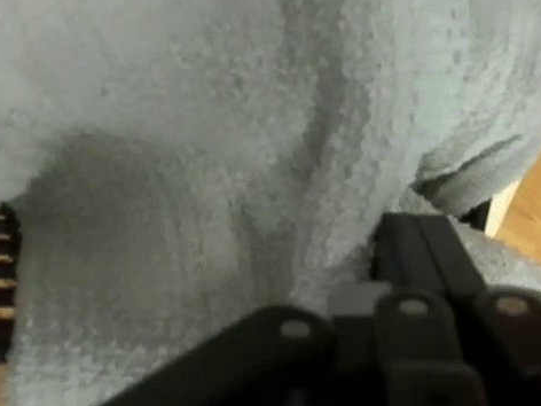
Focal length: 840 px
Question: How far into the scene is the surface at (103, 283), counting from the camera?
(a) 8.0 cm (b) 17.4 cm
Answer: (b)

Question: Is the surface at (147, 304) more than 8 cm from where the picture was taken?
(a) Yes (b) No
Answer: (a)

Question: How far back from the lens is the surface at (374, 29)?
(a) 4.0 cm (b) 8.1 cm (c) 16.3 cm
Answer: (c)

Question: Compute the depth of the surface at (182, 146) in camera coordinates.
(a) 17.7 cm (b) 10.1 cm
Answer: (a)

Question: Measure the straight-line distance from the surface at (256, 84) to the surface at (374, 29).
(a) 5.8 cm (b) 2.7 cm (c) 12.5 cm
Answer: (b)

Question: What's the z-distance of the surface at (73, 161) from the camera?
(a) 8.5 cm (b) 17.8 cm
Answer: (b)

